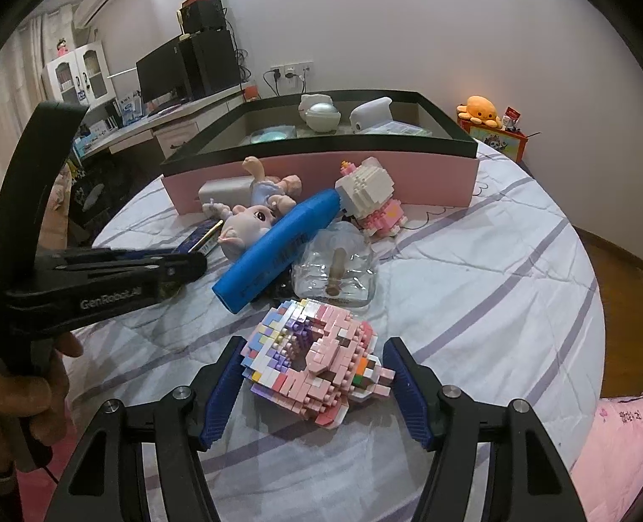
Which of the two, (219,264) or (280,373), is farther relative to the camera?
(219,264)

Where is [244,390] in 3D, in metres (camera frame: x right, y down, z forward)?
(-0.037, 0.063, 0.110)

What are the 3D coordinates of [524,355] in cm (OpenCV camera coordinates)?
(11.1, 4.8, 10.1)

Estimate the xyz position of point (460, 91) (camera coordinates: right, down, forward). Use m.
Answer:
(0.668, -0.827, 0.921)

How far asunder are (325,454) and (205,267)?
0.465ft

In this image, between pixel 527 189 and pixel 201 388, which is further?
pixel 527 189

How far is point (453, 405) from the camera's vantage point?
0.206 ft

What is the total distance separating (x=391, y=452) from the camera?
0.084m

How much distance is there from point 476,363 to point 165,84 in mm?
1871

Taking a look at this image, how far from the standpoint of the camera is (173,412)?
5.8cm

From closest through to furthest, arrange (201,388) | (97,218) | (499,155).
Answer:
1. (201,388)
2. (499,155)
3. (97,218)

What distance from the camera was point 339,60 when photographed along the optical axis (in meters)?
1.009

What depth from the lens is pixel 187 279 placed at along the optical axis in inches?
6.25

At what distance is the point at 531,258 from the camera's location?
0.147 meters

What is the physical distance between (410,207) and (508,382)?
148mm

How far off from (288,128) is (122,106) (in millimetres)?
2354

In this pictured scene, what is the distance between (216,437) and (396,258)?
14.0 cm

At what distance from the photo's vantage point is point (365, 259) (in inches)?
6.16

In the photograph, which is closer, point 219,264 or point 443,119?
point 219,264

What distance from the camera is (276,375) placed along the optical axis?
3.48 inches

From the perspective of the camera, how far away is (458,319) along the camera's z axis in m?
0.124

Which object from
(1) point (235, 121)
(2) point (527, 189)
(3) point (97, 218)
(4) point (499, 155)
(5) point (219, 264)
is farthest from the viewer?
(3) point (97, 218)

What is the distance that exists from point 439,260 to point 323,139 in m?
0.117
